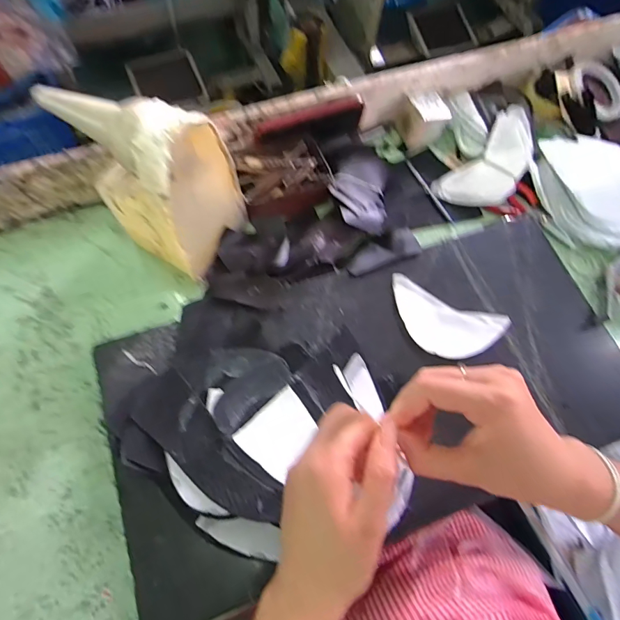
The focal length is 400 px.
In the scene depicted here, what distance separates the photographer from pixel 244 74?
169.1cm

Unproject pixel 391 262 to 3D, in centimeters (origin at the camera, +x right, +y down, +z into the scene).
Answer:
(10.5, -6.1, 51.6)

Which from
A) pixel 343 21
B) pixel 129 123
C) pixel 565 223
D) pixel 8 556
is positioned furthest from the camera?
pixel 343 21

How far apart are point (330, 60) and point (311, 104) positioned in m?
1.15

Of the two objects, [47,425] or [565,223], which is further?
[565,223]

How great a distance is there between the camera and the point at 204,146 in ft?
1.31

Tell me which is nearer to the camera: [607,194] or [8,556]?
[8,556]

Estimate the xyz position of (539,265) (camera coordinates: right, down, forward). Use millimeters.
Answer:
(304, -59, 530)

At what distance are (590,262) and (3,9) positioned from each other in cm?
166.8

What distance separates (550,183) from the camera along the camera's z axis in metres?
0.57

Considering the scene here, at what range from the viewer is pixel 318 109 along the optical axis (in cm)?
55.0

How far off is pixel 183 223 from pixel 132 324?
0.15m

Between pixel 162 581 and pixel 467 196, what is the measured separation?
590 mm

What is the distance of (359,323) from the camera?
18.98 inches

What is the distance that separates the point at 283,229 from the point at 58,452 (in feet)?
1.22

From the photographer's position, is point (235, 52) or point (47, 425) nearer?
point (47, 425)

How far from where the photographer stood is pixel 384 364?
1.510 ft

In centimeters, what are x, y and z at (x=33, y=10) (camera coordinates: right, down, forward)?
(-87.1, -94.1, 126.0)

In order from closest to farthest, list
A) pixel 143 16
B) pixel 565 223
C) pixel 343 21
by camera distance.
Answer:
pixel 565 223 < pixel 143 16 < pixel 343 21

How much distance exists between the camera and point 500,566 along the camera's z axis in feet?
1.46

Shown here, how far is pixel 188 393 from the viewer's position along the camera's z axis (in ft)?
1.37

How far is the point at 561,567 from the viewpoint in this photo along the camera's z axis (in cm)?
53.1

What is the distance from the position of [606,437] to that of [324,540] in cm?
39.7
